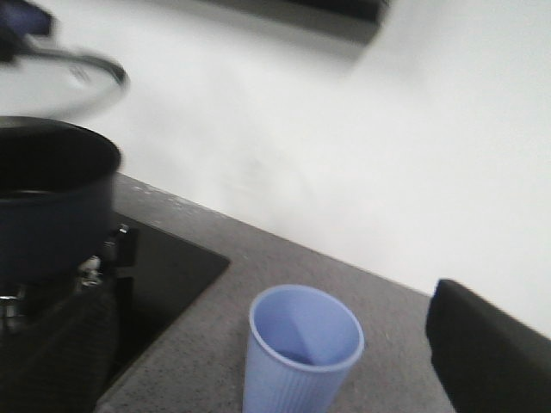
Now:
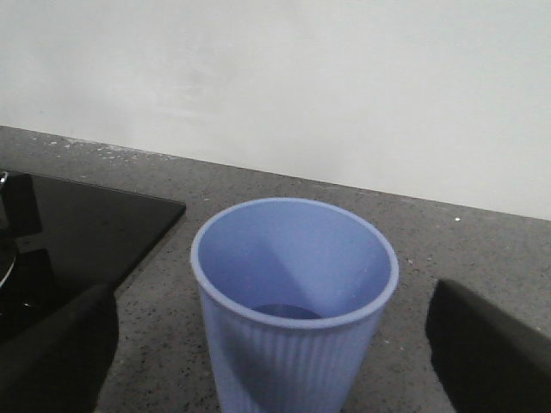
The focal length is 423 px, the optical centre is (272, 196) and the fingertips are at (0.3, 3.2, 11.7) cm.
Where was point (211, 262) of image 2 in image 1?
[260, 321]
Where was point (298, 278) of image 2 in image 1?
[304, 337]
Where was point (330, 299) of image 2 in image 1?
[322, 353]
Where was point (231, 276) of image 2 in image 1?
[265, 330]
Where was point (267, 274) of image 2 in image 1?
[287, 332]
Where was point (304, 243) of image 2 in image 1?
[313, 317]
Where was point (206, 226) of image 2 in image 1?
[260, 297]
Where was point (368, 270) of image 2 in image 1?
[346, 340]
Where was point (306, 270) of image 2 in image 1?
[310, 333]
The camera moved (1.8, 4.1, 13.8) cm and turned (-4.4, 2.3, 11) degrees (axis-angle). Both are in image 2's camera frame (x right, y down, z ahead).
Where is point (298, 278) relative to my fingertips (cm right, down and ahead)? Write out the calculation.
Same point in image 1: (304, 337)
Lens distortion: small
Without the rotation = (304, 337) rotated by (4.4, -2.3, -11) degrees = (309, 295)
Disparity in y = 295 - 278 = 17 px
Pixels from centre = 295 - 196 = 99 px
Depth = (focal length * move down - pixels from centre * move ahead) / disparity = (423 * 4.1 - 99 * 13.8) / 17 = (1734.3 - 1366.2) / 17 = 368.1 / 17 = 21.7 cm
Right of the camera = (x - centre x) * depth / focal length = (298 - 272) * 21.7 / 423 = 1.3 cm
Down from the camera = (y - centre y) * depth / focal length = (278 - 196) * 21.7 / 423 = 4.2 cm
Offset = (right, down, depth) - fingertips = (1.3, 4.2, 21.7) - (0.3, 3.2, 11.7) = (1.0, 1.0, 10.0) cm
Between the fingers? no
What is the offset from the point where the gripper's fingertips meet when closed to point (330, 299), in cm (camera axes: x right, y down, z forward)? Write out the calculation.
Same point in image 1: (322, 353)
Lens distortion: small, but the shift is too small to rely on once the turn is undone
Depth ~ 21.0 cm
Right of the camera = (x - centre x) * depth / focal length = (330 - 272) * 21.0 / 423 = 2.9 cm
Down from the camera = (y - centre y) * depth / focal length = (299 - 196) * 21.0 / 423 = 5.1 cm
Offset = (right, down, depth) - fingertips = (2.9, 5.1, 21.0) - (0.3, 3.2, 11.7) = (2.6, 1.9, 9.3) cm
Between the fingers? no
